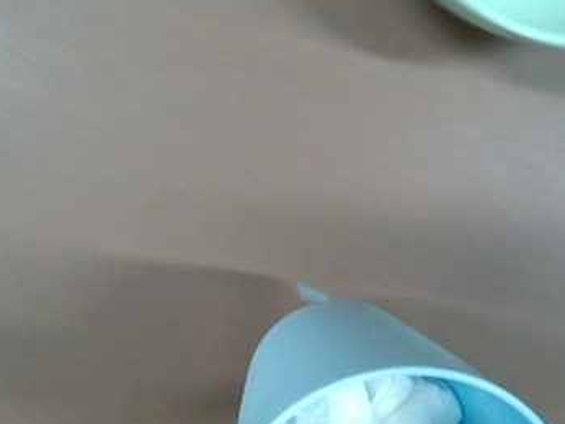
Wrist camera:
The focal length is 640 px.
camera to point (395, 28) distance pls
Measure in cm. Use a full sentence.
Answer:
Seen from the camera, point (395, 28) lies at a depth of 23.7cm.
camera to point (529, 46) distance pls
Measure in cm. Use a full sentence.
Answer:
Measured from the camera, point (529, 46) is 24.3cm away.
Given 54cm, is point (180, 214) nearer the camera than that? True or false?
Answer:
true
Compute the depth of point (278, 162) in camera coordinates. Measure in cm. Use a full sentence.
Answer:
Point (278, 162) sits 23.7cm from the camera.
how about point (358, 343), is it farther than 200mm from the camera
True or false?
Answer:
false
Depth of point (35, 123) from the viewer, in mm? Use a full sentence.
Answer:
Point (35, 123) lies at roughly 227mm from the camera.
